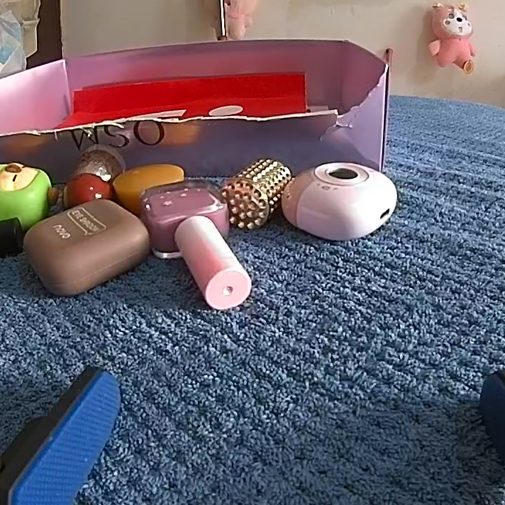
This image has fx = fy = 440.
Q1. To drag the gold studded roller away from the pink squarish plastic gadget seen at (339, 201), should I pull it rightward in the picture?
A1. no

Q2. If a caption for this image read 'the pink squarish plastic gadget is on the left, the gold studded roller is on the right', would the caption contain an error?
A2. yes

